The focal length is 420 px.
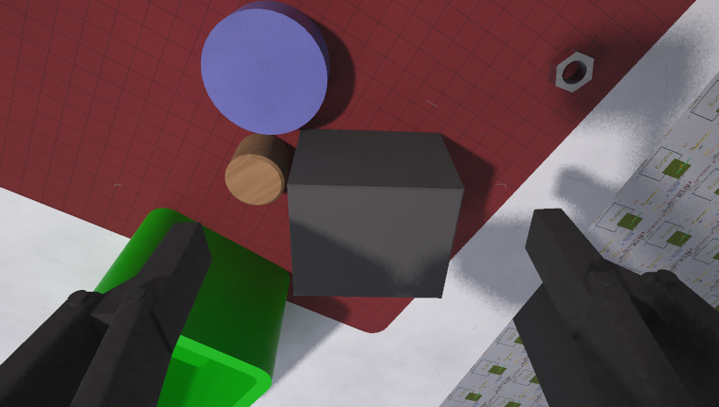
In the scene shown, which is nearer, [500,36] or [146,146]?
[500,36]

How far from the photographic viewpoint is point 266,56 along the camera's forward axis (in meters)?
0.168

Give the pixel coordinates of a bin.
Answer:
[216,319]

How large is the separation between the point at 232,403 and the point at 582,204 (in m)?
0.220

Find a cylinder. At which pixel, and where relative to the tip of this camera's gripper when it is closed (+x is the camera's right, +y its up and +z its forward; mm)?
(258, 170), offset (-49, 26, 50)

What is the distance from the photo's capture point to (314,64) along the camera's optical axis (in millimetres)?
170

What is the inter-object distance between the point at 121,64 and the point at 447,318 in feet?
0.792

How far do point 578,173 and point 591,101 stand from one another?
0.041 m

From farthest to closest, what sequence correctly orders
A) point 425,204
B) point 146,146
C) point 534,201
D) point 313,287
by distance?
point 534,201, point 146,146, point 313,287, point 425,204

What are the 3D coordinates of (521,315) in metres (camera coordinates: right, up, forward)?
(0.208, -0.143, 0.534)

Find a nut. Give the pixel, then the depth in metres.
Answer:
(577,76), 0.193 metres

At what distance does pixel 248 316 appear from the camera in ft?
0.706

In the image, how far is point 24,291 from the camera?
266 mm

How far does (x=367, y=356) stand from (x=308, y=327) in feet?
0.173

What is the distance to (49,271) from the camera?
0.258m

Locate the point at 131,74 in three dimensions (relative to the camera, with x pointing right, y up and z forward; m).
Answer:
(-0.105, 0.060, 0.193)

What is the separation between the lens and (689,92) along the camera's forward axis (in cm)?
20.3

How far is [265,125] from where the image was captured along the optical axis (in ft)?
0.602

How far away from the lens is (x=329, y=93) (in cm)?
20.0

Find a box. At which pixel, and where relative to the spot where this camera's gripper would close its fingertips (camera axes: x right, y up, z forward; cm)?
(371,214), offset (0.2, 0.7, 2.8)

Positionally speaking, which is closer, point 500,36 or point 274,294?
point 500,36
